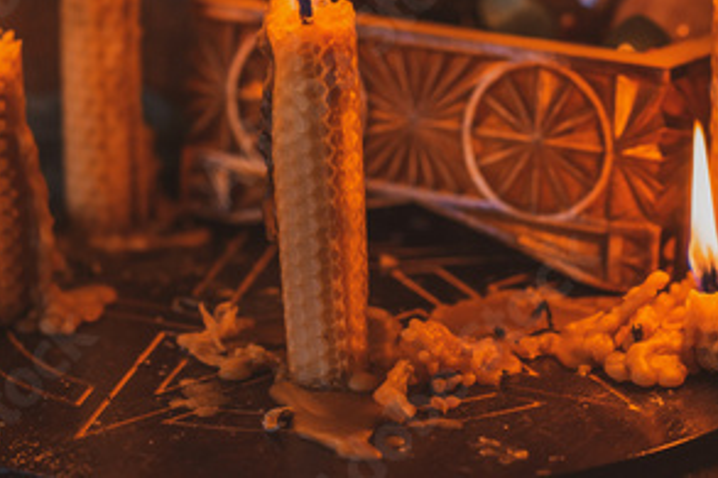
### From this vantage point, how far off is the lit candle located at (317, 155) (millimeters)?
497

### When you look at this picture and think about how far things are from the camera, which would you say is nearer, the surface at (155, 74) or the candle flame located at (704, 216)?
candle flame located at (704, 216)

### Find the depth of the carved wooden box located at (476, 133). Report lengths in millimeters.
580

